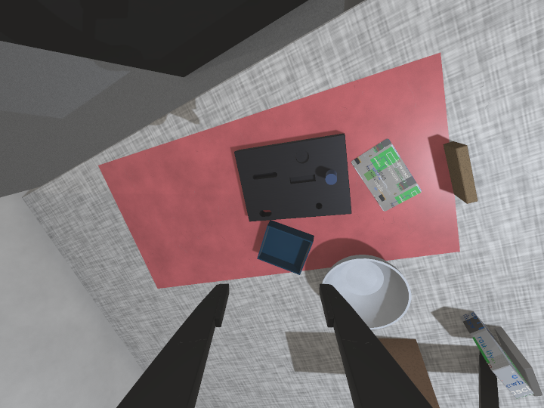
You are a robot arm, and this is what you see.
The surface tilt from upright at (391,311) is 20 deg.
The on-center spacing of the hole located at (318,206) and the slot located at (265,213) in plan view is 7.9 cm.
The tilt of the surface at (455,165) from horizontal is 89 deg.
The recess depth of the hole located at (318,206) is 1.3 cm.
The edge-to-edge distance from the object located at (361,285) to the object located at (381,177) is 6.4 cm.
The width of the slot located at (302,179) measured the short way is 0.9 cm.
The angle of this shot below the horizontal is 66 deg.
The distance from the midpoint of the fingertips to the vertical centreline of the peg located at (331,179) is 2.3 cm.
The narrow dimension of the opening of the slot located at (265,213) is 1.0 cm.
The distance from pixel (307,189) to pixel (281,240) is 10.3 cm.
